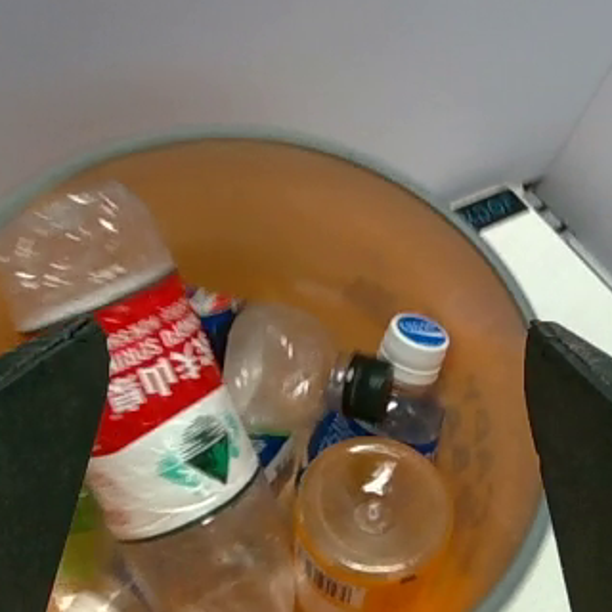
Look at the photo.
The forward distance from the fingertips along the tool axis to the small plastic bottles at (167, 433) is 1.4in.
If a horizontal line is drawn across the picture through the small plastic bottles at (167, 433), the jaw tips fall above it.
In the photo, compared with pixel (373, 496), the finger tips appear higher.
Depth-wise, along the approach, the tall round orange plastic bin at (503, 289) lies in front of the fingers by 4.6in.
